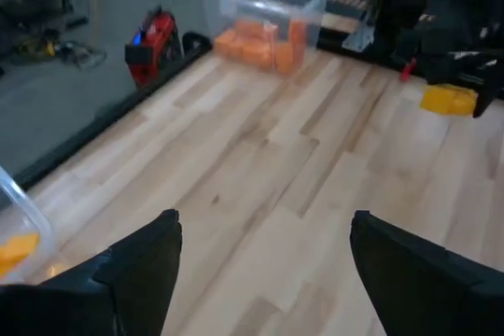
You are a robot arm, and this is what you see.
Prompt: Distance from the jaw tips to the yellow plastic block at x=22, y=244 along the approach axis? Reply in plain English.
Response: The gripper's remaining advance to be level with the yellow plastic block at x=22, y=244 is 9.6in.

Prompt: How far must I translate sideways so my jaws align with the yellow plastic block at x=22, y=244? Reply in plain English.
Response: Centering the tool tip on the yellow plastic block at x=22, y=244 calls for a sideways translation of 11.8in to the left.

